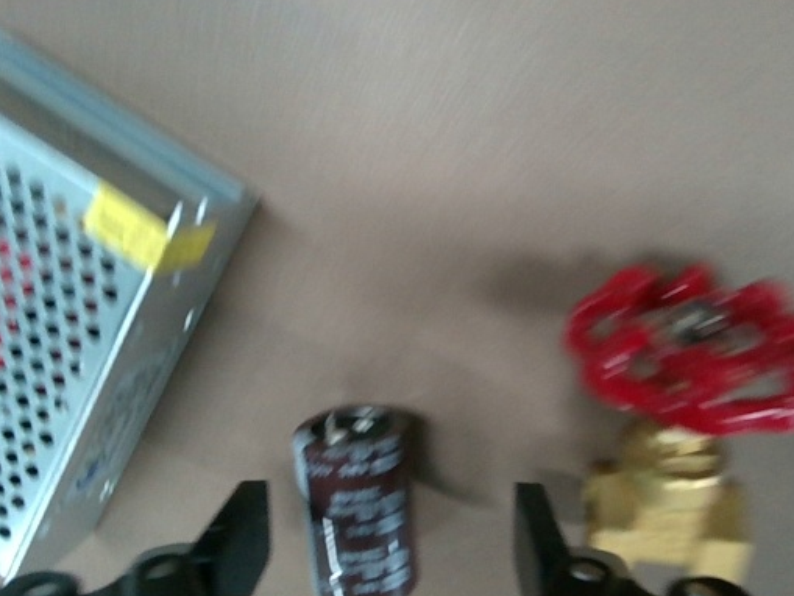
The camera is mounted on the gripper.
From fingertips to the brass valve, what's the distance (centimeters)? Number only. 7
How much lateral travel brings the tool tip in line with the perforated metal box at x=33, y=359 (centimeters)? Number only. Count right as positive. -8
How far away is the capacitor from the hand's fingertips (centimeters)? Number only. 2
Please tell me how far I should go up or down in the end effector's frame to center on the perforated metal box. Measure in centimeters. Number only. Positive means up. 5
